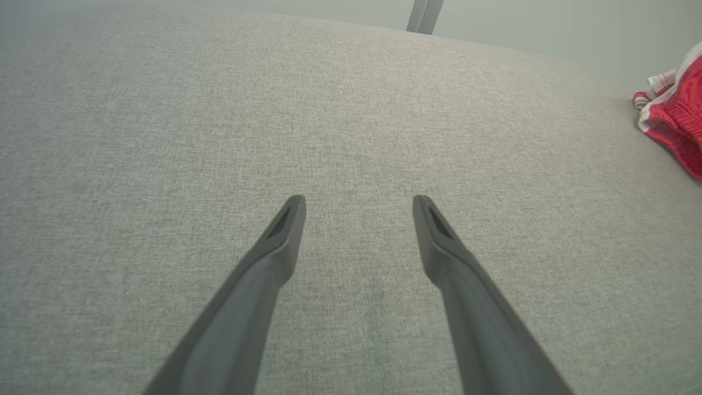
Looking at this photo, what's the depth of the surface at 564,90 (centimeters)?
33 centimeters.
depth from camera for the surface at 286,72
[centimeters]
24 centimeters.
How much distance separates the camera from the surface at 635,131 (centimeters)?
29 centimeters.
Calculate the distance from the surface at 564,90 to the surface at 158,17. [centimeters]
49 centimeters.
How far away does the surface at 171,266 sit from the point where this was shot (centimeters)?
13 centimeters.
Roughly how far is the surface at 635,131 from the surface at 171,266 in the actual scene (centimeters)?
46 centimeters.
